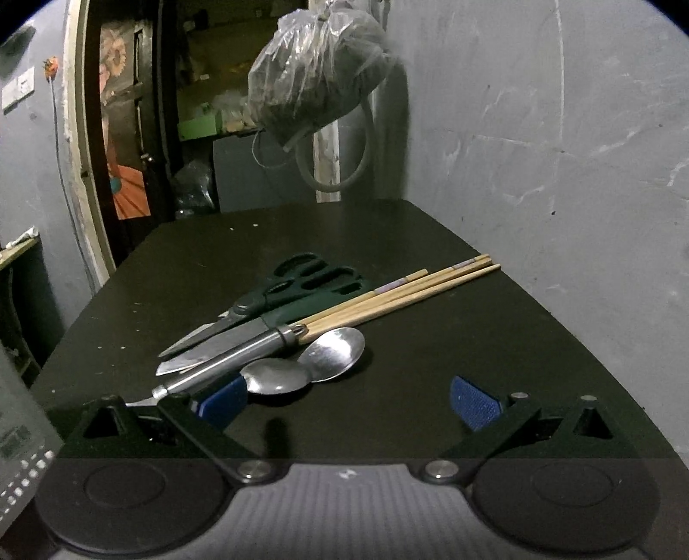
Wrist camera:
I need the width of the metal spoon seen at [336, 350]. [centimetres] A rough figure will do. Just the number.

4

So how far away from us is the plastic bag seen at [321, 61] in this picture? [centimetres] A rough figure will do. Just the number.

39

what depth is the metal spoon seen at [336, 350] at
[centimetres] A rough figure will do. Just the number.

20

